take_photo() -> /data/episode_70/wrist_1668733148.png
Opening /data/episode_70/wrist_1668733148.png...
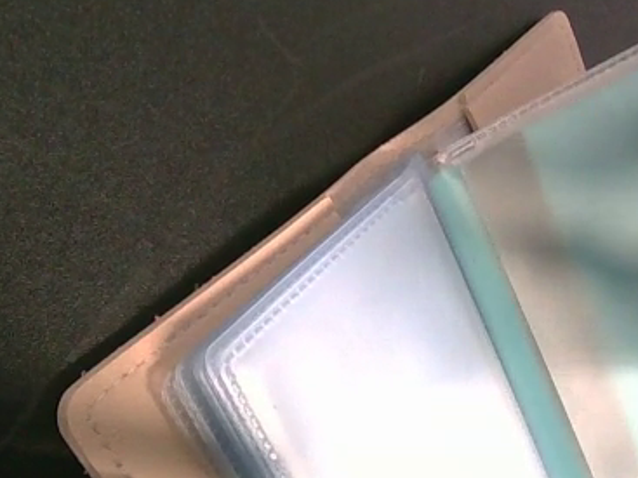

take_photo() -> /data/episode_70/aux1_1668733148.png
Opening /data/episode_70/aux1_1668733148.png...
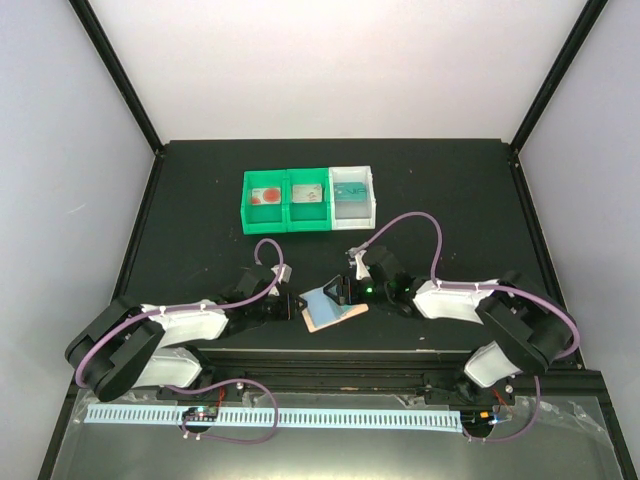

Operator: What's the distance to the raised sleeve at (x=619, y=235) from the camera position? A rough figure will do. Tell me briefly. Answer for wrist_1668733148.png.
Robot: Somewhere near 14 centimetres.
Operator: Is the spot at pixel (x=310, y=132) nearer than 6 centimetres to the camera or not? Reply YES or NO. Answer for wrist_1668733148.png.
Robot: NO
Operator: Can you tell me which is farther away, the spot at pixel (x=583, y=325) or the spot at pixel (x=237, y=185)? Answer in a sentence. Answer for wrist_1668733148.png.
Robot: The spot at pixel (x=583, y=325) is more distant.
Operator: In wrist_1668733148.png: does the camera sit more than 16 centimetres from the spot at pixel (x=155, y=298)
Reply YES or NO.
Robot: NO
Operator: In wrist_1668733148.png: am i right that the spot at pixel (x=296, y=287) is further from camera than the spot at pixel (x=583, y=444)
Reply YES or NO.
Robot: NO
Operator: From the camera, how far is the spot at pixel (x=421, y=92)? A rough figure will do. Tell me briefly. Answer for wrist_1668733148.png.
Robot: Roughly 15 centimetres from the viewpoint.
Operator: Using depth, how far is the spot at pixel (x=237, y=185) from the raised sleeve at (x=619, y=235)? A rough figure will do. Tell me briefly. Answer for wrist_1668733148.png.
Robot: Close to 7 centimetres.
